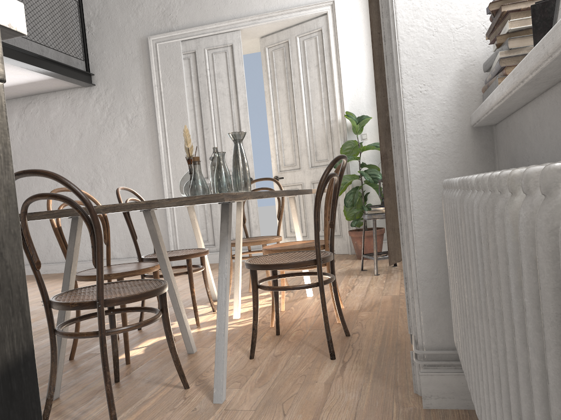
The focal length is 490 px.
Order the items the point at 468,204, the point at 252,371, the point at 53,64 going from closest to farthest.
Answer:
the point at 468,204
the point at 252,371
the point at 53,64

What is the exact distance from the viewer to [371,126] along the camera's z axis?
5549mm

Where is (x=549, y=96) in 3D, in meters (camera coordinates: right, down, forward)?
(0.53, -0.23, 0.95)

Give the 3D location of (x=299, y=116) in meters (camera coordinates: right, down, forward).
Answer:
(0.24, -1.20, 5.97)

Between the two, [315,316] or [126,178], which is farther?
[126,178]

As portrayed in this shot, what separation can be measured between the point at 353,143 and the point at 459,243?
4388 millimetres

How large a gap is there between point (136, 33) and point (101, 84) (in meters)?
0.81

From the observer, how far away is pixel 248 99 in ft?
152

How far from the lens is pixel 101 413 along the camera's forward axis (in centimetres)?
183

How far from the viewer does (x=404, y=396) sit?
173 cm

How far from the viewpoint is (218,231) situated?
611cm

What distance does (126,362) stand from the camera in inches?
94.0

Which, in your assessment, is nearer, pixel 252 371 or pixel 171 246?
pixel 252 371

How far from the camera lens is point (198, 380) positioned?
81.6 inches

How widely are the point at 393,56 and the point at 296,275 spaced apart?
129 cm

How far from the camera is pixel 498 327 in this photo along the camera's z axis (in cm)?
64

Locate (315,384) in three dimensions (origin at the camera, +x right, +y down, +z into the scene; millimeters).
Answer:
(139, 671, 1914)

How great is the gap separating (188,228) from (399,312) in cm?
384

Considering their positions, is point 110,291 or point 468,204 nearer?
point 468,204

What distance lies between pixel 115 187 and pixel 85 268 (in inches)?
47.1

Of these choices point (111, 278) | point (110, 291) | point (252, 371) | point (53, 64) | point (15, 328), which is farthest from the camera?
point (53, 64)

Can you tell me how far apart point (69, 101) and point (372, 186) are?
4205 mm

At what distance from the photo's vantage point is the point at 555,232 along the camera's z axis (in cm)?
37
